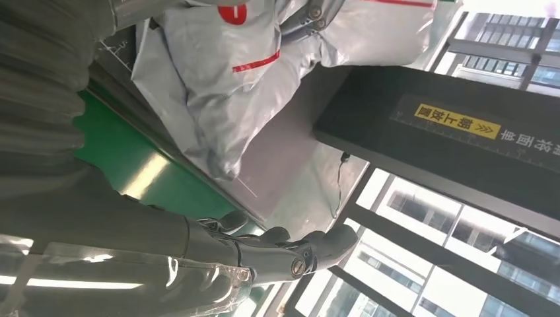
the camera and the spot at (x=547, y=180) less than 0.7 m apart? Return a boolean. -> True
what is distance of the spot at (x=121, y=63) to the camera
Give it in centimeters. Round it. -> It's roughly 17 cm from the lens.
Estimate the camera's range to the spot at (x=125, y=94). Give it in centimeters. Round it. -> Depth: 19 cm.
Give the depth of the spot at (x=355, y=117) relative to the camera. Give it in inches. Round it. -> It's roughly 15 in from the lens.
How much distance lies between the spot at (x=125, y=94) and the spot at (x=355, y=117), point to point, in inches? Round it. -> Roughly 11 in in a straight line.
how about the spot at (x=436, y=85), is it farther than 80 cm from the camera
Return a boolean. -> False
